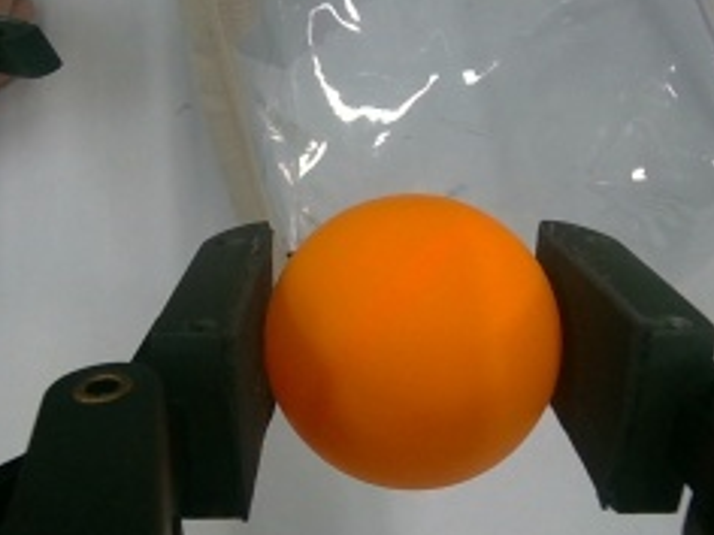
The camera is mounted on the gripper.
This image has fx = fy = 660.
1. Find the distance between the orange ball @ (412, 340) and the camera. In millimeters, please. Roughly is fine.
85mm
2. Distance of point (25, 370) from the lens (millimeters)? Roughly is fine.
292mm
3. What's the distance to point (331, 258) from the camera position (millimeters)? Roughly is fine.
93mm
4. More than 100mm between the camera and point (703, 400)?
No
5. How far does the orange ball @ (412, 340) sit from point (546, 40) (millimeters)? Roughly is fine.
280mm
